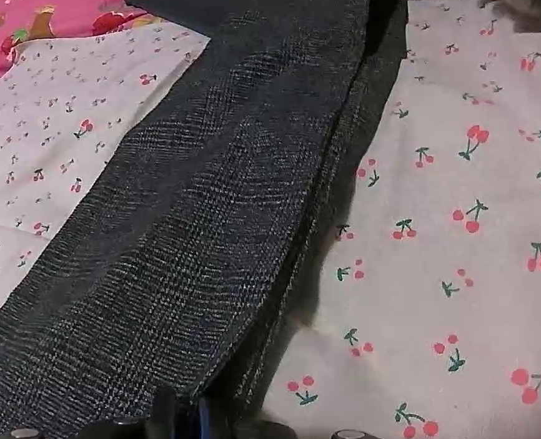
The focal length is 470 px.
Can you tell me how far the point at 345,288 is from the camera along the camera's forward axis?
204 millimetres

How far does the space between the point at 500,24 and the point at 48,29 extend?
0.56 m

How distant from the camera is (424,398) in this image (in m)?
0.16

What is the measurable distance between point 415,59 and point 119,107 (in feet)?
0.80

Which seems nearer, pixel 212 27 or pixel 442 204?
pixel 442 204

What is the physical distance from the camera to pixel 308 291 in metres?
0.21

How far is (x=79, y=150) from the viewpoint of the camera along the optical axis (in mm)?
360

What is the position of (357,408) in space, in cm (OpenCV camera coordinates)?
(3.5, 7.0, 16.6)

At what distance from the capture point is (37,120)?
1.455 feet

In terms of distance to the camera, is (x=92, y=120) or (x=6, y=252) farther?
(x=92, y=120)

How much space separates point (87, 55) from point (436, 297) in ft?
1.66

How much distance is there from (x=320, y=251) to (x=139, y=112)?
0.21 meters

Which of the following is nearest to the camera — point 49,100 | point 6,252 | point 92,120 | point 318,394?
point 318,394

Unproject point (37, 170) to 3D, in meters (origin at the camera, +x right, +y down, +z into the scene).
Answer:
(-0.197, -0.047, 0.368)

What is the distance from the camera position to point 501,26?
0.887ft

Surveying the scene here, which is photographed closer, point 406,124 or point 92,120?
point 406,124

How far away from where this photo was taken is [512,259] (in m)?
0.18

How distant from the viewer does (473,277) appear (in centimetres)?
18.4

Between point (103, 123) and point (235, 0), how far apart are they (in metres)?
0.20

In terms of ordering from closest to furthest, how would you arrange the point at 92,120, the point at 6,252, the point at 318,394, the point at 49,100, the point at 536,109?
the point at 318,394, the point at 536,109, the point at 6,252, the point at 92,120, the point at 49,100

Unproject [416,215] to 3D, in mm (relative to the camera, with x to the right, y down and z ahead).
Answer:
(68, -3, 213)

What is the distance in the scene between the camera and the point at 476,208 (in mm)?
200

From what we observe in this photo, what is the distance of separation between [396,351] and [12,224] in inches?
11.41
